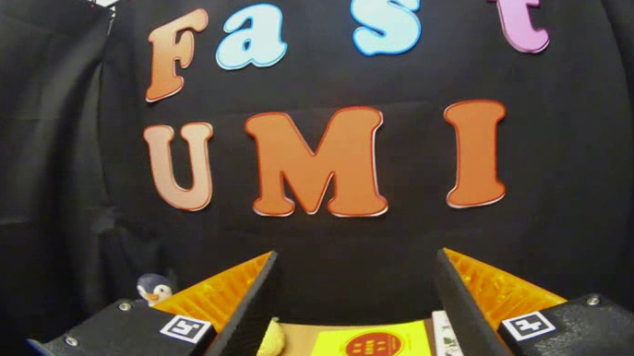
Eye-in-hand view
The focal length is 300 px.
Input: How much distance separates the camera from pixel <370, 192>?
Output: around 76.8 centimetres
Input: What is the direct line distance between pixel <172, 125> and pixel <436, 145>?
Output: around 79.8 centimetres
Input: distance from camera to pixel <596, 165>?
Output: around 61.6 centimetres
